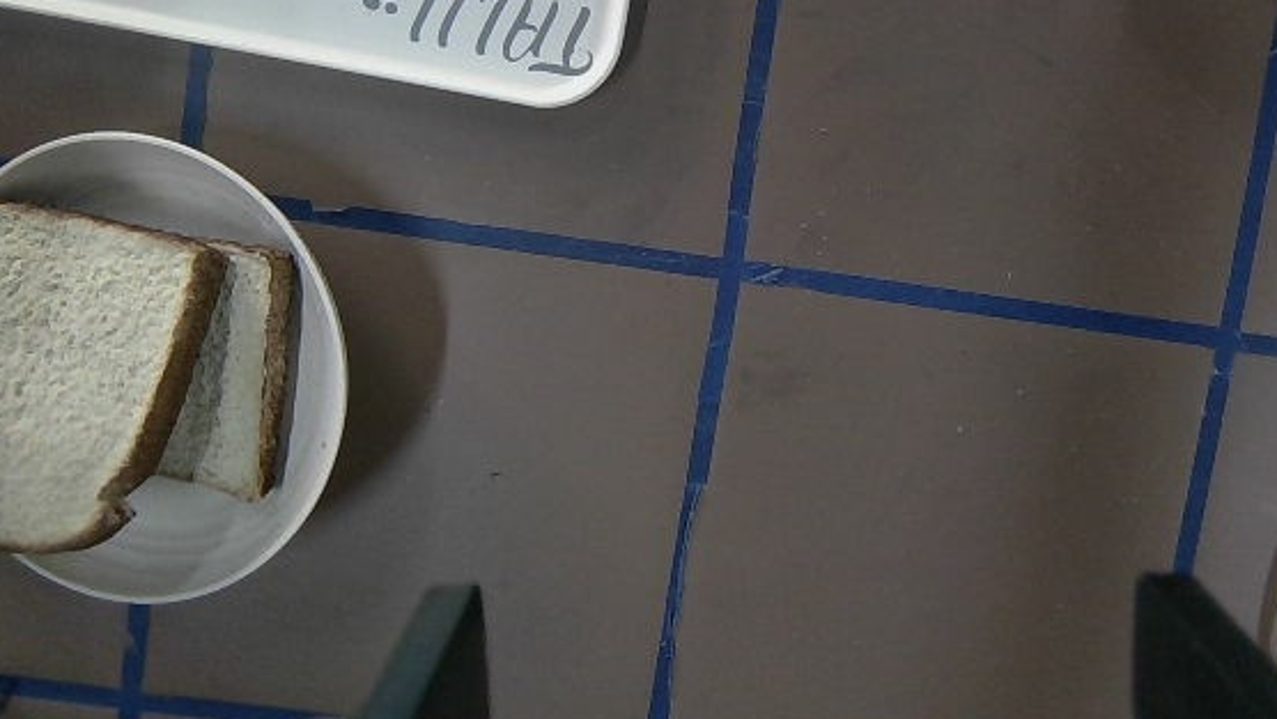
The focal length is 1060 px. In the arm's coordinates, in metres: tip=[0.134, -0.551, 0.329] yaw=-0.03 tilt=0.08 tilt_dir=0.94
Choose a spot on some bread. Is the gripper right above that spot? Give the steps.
Bread: at (99, 308)
Spot straight below the gripper: (722, 322)
Error right in the picture ≈ -0.263 m
Error up in the picture ≈ 0.015 m
Picture right, in the arm's axes = (cos(yaw), sin(yaw)) = (cos(-0.03), sin(-0.03)) = (1.000, -0.030)
Picture up, in the arm's axes = (-sin(yaw), cos(yaw)) = (0.030, 1.000)
Move = error right * picture right + error up * picture up = -0.263 * (1.000, -0.030) + 0.015 * (0.030, 1.000) = (-0.263, 0.023) m
New position = tip + move = (0.134, -0.551) + (-0.263, 0.023) = (-0.129, -0.528) m
Distance to move = sqrt((-0.263)^2 + 0.023^2) = 0.264 m
Lined up (within 0.02 m)? 0.264 >= 0.02, so no
